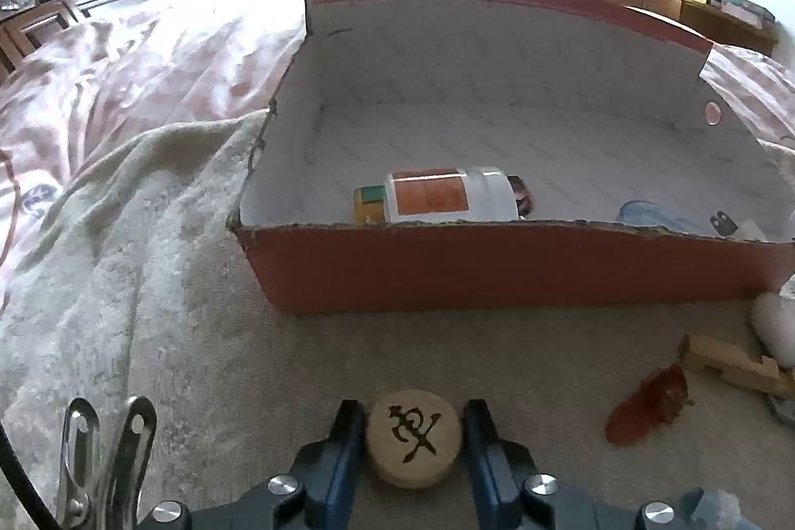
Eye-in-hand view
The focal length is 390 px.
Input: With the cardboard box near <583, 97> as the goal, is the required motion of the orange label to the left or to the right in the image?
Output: Right
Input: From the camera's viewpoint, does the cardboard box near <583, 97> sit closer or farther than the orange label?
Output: Farther
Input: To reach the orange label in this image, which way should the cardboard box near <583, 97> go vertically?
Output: Down
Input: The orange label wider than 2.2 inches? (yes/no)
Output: No
